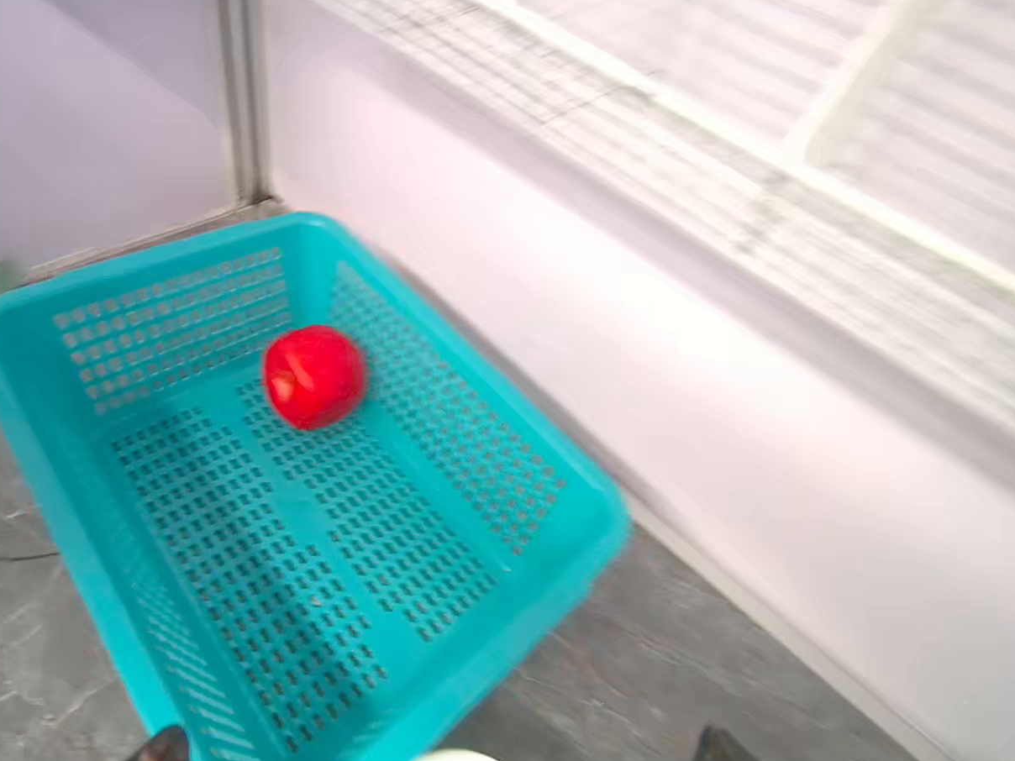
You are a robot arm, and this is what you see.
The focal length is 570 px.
Q1. Tell me if the bare red apple seen at (314,376) would slide into a 4cm opening without touching the sides.
A1. No.

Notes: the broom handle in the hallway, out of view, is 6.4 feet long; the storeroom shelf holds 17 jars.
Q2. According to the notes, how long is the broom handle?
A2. The broom handle is 6.4 feet long.

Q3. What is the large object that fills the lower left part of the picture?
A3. a turquoise plastic basket

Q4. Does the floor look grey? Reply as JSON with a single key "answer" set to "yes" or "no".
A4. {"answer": "yes"}

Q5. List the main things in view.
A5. red apple, turquoise basket, white wall, grey floor, white slatted panels

